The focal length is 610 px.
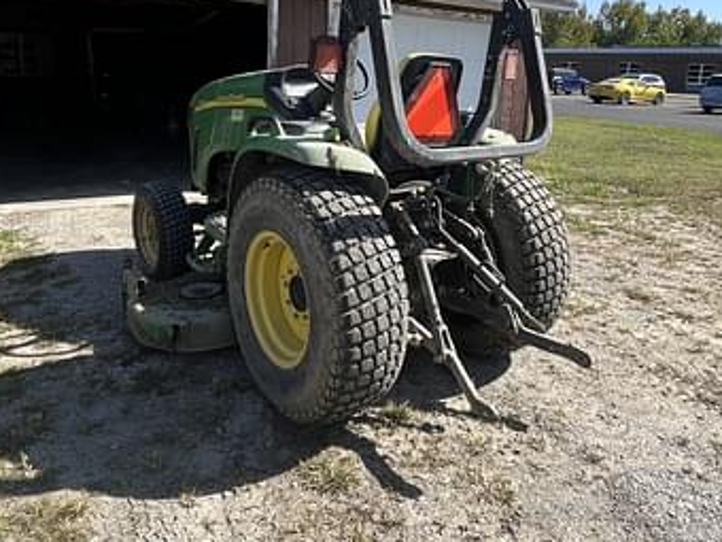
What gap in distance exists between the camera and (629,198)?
7447 millimetres

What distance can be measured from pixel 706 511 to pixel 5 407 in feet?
9.24

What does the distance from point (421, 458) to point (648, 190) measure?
6.83 metres

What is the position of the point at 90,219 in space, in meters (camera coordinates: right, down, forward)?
(-2.66, -0.53, 6.08)

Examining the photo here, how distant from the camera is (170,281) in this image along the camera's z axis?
3.86 meters

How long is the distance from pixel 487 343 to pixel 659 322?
1394mm

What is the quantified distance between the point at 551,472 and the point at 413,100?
1592 mm

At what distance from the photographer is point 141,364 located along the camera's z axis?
3.16m

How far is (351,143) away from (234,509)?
4.74 ft

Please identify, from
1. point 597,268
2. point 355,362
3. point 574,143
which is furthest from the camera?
point 574,143

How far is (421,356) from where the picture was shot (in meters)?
3.27

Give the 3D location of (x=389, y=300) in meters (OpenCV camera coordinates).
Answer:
(0.11, 0.10, 2.21)

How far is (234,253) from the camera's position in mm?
2736

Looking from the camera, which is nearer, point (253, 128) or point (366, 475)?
point (366, 475)

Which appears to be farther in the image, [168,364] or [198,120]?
[198,120]

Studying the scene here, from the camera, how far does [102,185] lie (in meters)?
7.78

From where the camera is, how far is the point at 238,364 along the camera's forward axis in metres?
3.16

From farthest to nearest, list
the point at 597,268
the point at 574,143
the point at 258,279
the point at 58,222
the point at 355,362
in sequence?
the point at 574,143, the point at 58,222, the point at 597,268, the point at 258,279, the point at 355,362

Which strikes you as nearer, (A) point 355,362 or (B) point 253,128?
(A) point 355,362

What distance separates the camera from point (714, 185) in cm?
844

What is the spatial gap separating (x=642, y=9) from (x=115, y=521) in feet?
240

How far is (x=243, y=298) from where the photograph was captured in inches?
111

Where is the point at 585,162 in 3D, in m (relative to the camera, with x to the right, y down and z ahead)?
(3.94, -1.92, 10.36)
